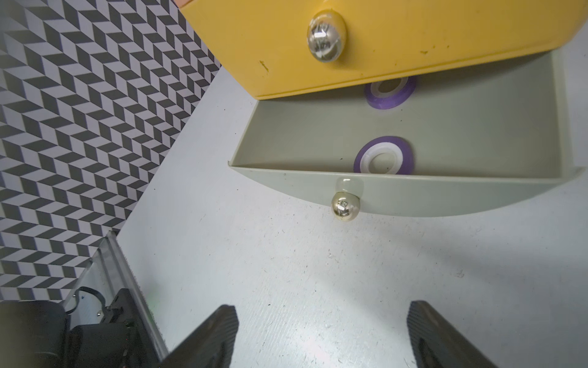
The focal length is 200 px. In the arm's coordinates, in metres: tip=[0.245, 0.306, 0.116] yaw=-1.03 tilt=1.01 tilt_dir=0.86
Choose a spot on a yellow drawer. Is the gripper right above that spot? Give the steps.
Yellow drawer: at (407, 37)
Where the gripper would land: (364, 306)
Offset right in the picture: about 0.063 m
Offset up in the picture: about 0.114 m
Picture right, in the arm's axes = (cos(yaw), sin(yaw)) = (cos(-1.03), sin(-1.03)) = (0.515, -0.857)
Picture up, in the arm's axes = (-sin(yaw), cos(yaw)) = (0.857, 0.515)
Move = offset right * picture right + offset up * picture up = 0.063 * (0.515, -0.857) + 0.114 * (0.857, 0.515) = (0.130, 0.005) m
Target = tip + move = (0.245, 0.306) + (0.130, 0.005) = (0.375, 0.311) m
Distance to move = sqrt(0.130^2 + 0.005^2) = 0.130 m
Lined up (within 0.02 m)? 0.130 >= 0.02, so no
